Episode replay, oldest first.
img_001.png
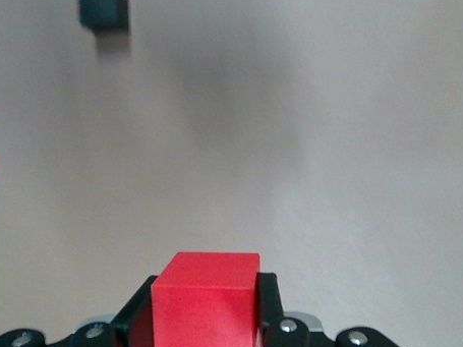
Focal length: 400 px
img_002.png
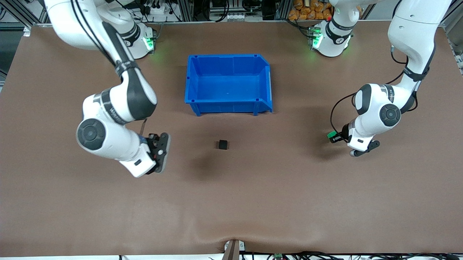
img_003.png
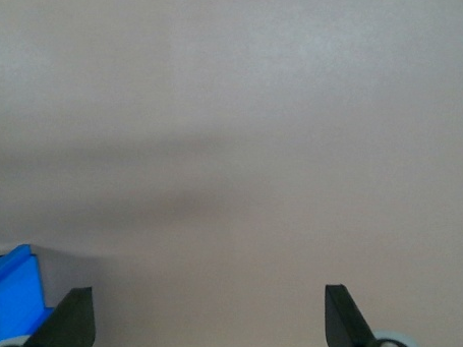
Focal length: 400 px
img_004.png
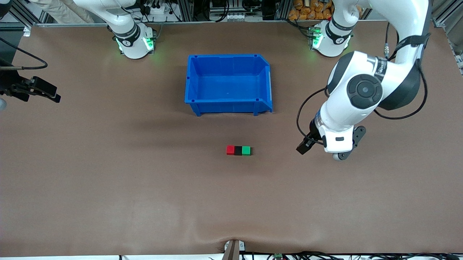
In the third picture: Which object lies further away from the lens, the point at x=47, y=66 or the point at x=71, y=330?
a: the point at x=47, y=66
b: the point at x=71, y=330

a

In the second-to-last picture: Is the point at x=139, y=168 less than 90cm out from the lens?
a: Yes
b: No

a

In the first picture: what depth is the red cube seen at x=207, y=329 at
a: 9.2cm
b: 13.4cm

b

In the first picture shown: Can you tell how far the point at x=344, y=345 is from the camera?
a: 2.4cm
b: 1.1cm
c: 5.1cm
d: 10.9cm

d

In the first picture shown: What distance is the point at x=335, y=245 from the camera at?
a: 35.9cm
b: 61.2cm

a

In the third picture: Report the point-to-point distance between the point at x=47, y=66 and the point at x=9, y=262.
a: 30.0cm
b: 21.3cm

a

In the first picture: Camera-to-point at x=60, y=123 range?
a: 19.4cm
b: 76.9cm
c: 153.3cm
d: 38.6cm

d

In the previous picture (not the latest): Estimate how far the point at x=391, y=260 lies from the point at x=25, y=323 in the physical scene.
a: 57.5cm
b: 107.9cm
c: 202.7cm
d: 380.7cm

a

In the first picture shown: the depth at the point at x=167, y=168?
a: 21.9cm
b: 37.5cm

b

